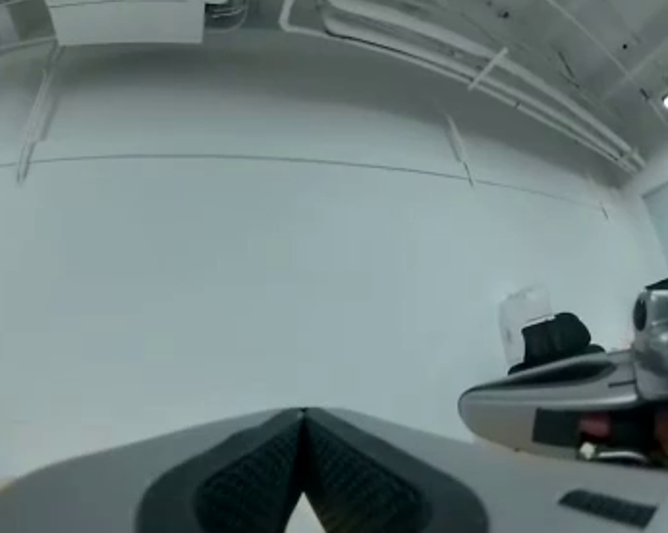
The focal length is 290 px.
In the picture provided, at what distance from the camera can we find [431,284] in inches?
52.13

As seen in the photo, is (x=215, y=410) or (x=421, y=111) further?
(x=421, y=111)

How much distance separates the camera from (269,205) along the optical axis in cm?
115.0

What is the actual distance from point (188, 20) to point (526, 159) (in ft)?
8.43

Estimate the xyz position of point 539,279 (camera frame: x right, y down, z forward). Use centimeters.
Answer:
(131.4, 7.7, 169.3)

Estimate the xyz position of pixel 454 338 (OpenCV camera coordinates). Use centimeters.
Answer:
(55.2, 32.6, 127.6)

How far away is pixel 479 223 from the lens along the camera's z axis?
1617mm

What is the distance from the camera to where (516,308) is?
1318 millimetres

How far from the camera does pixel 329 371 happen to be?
40.08 inches

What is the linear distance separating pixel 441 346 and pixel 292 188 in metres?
0.94

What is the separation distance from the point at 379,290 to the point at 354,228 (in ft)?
0.95

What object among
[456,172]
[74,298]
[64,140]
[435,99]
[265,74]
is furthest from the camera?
[435,99]

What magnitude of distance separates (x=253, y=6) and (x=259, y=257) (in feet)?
5.27

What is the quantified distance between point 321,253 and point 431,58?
4.212 ft

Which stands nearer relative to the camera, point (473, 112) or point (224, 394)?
point (224, 394)

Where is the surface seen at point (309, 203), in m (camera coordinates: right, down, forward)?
(-0.101, -0.269, 1.224)

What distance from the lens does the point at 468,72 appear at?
151.3cm

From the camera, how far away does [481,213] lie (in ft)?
5.44

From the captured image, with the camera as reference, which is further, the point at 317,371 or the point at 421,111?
the point at 421,111

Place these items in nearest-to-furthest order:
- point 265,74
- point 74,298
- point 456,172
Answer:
point 74,298 → point 265,74 → point 456,172

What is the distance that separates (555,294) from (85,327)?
247.2 centimetres

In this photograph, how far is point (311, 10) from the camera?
4.089 feet

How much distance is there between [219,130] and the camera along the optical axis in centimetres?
119.0
